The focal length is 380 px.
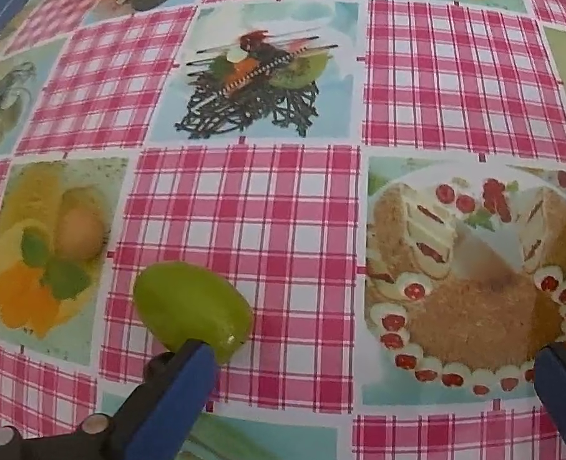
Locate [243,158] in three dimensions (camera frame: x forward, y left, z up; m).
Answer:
(0.191, 0.020, 0.035)

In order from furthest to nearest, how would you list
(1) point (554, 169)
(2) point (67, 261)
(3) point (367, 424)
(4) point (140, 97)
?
(4) point (140, 97) > (2) point (67, 261) > (1) point (554, 169) > (3) point (367, 424)

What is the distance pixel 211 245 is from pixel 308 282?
0.161ft

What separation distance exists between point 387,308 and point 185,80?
175mm

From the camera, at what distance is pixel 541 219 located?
154 mm

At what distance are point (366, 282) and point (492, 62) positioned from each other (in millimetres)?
157

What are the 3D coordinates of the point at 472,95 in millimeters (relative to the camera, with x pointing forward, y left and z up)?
(185, -102, 76)

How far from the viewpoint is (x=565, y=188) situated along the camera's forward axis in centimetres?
15.7

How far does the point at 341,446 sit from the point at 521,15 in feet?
0.948

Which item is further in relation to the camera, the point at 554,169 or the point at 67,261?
the point at 67,261

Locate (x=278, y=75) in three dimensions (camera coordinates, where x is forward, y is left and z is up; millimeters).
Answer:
(209, 5, 89)

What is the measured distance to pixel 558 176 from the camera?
159 millimetres

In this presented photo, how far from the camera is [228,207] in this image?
0.183 m

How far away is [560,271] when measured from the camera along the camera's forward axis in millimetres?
144

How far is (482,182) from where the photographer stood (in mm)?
165

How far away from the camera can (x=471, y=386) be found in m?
0.136

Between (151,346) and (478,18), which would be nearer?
(151,346)

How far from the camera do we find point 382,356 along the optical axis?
0.148 metres

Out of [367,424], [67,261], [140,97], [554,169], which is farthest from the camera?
[140,97]

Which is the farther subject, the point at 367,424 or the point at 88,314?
the point at 88,314

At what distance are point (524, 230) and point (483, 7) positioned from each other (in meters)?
0.169

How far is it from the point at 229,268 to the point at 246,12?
17.6 cm

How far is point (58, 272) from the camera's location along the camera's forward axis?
189mm
